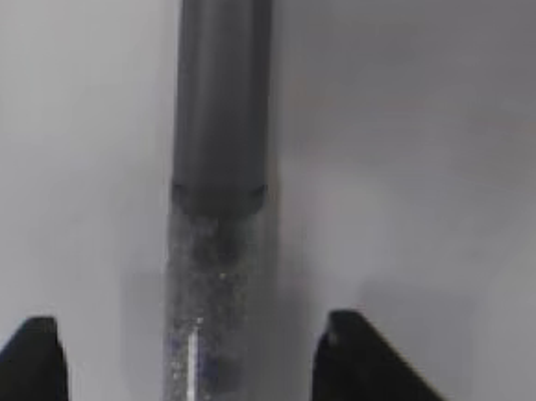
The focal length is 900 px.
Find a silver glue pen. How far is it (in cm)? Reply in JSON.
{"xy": [222, 78], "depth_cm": 11.8}
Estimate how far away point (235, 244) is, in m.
0.126
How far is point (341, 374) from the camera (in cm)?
10.0
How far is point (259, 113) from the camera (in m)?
0.124
